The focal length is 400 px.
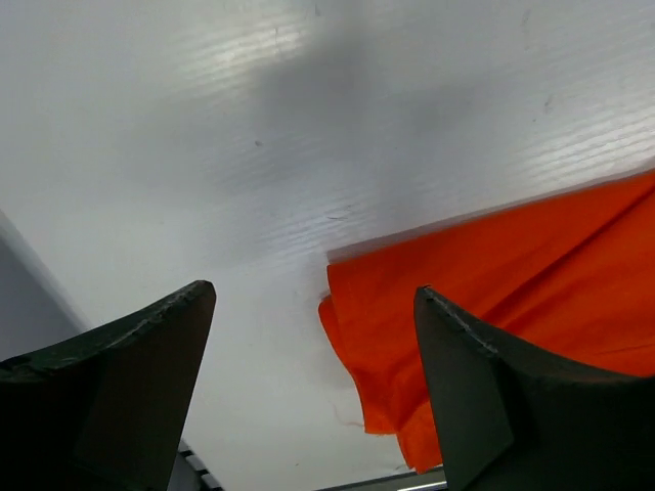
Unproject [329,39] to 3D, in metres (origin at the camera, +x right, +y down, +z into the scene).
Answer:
(0.001, -0.095, 0.180)

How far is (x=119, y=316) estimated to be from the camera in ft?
0.847

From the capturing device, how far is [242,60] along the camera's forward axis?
0.607 ft

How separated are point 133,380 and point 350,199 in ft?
0.491

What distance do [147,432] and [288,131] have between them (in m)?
0.148

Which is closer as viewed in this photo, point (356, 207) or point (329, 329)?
point (356, 207)

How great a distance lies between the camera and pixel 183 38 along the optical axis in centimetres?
18.1

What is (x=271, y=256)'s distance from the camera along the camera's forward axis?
23.5 cm

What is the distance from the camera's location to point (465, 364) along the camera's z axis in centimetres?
9.4

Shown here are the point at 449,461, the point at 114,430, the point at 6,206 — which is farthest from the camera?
the point at 6,206

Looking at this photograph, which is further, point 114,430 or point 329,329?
point 329,329

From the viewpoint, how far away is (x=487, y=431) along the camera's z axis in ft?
0.266

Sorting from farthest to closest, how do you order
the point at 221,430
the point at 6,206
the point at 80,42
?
the point at 221,430 > the point at 6,206 > the point at 80,42

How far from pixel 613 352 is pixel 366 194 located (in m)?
0.198

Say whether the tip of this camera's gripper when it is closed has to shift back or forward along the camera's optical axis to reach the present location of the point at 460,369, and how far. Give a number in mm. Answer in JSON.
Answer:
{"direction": "back", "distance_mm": 52}

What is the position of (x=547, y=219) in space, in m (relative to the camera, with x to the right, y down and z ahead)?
(0.119, -0.016, 0.216)

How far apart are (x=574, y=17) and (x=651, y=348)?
0.699ft

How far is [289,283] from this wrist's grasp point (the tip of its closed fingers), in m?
0.097

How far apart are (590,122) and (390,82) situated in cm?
10.2

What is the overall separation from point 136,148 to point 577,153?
227 millimetres

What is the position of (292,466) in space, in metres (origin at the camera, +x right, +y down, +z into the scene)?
(-0.030, 0.183, 0.336)

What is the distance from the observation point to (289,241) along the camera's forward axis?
231 millimetres

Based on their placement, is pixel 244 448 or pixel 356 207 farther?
pixel 244 448

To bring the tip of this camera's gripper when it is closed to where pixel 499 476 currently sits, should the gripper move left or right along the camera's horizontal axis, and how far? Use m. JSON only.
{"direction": "right", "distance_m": 0.040}

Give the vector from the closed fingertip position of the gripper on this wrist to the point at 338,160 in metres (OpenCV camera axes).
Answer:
(0.012, -0.063, 0.058)

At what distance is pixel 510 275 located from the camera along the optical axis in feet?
0.756

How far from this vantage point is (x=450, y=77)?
187 millimetres
